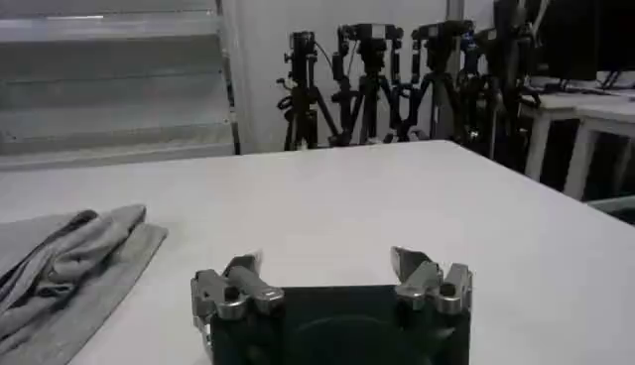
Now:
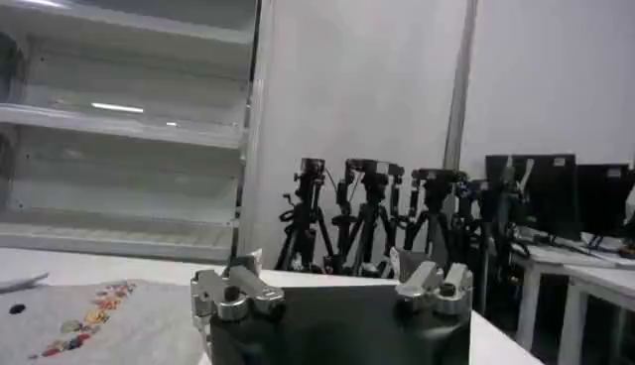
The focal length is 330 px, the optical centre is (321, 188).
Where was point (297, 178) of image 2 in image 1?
[287, 58]
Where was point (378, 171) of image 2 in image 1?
[374, 36]
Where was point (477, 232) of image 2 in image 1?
[485, 87]
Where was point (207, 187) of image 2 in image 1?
[196, 87]
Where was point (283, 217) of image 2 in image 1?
[281, 105]
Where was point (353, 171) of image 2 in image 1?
[347, 40]
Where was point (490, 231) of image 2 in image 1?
[498, 86]
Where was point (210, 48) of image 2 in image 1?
out of view
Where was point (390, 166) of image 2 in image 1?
[387, 28]
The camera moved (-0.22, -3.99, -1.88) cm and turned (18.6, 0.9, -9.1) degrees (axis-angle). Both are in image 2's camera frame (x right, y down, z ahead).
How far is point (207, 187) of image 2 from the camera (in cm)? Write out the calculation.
In image 1: (196, 87)
Lens distortion: small
Without the rotation = (196, 87) rotated by (-18.6, -0.9, 9.1) degrees = (205, 179)
Shift in y = 179 - 187 = -8 px, too small to triangulate
Depth ~ 141.3 cm
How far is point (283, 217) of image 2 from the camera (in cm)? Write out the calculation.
In image 1: (281, 105)
Lens distortion: small
Without the rotation = (281, 105) rotated by (-18.6, -0.9, 9.1) degrees = (282, 208)
Shift in y = 208 - 217 = -9 px, too small to triangulate
Depth ~ 139.1 cm
